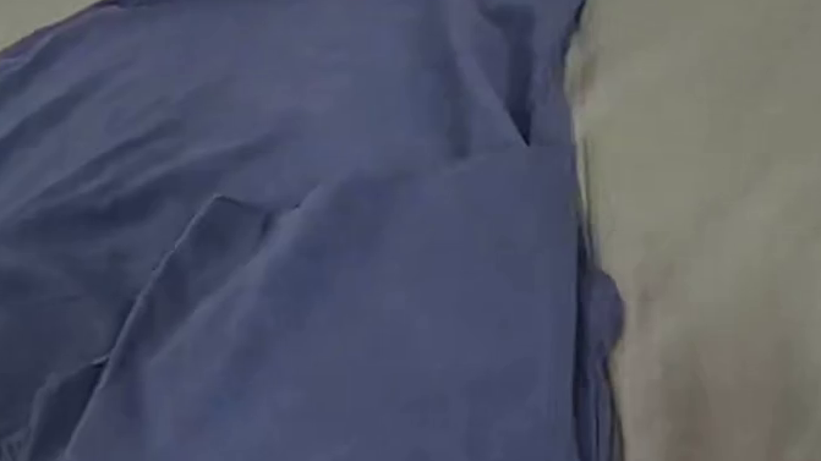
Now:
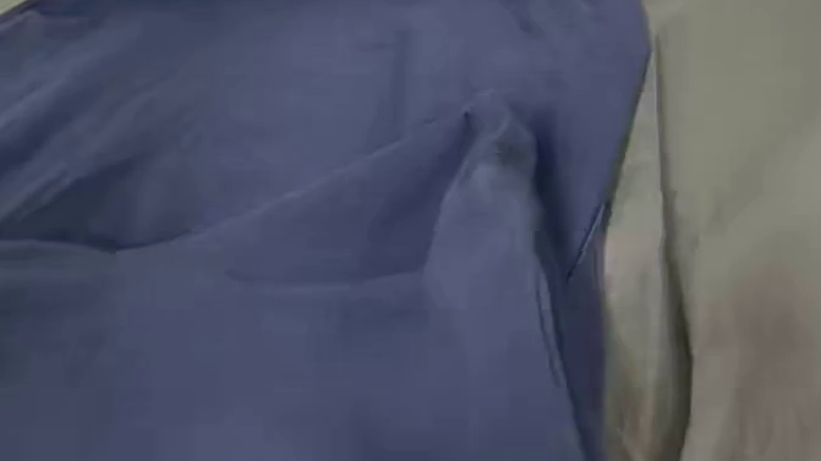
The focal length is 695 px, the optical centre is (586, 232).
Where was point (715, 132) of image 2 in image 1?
[643, 223]
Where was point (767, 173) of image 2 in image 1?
[694, 257]
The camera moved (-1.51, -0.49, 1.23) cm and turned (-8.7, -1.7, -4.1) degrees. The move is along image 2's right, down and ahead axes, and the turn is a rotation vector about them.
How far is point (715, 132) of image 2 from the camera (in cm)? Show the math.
In image 1: (643, 223)
Lens distortion: small
Corrected for the turn = (643, 223) rotated by (8.7, 1.7, 4.1) degrees = (669, 121)
Parallax in x = 669 − 715 = -46 px
Pixels from centre = 669 − 586 = 83 px
Depth = (focal length × move right − pixels from centre × move ahead) ÷ parallax = (695 × (-1.51) − 83 × 1.23) ÷ (-46) = (-1049.45 − 102.09) ÷ (-46) = -1151.54 ÷ (-46) = 25.0 cm
